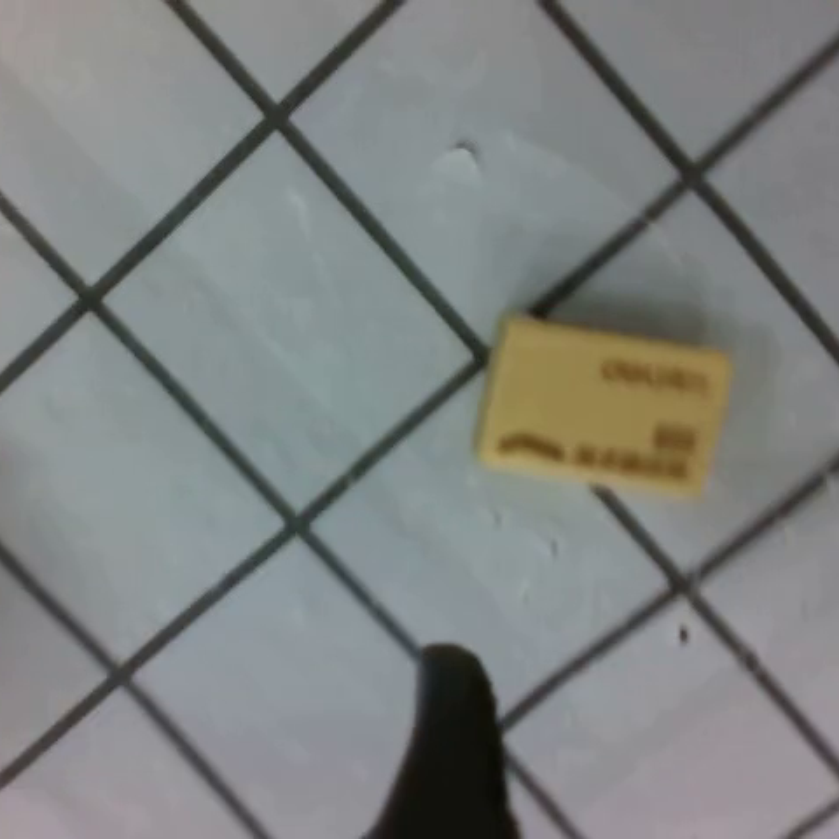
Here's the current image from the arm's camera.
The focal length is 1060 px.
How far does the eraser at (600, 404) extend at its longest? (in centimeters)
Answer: 3.9 cm
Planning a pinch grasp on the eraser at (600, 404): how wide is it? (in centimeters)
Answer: 2.5 cm
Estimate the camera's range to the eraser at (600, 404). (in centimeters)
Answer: 17.4 cm
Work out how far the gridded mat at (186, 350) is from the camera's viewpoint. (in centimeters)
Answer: 17.8 cm
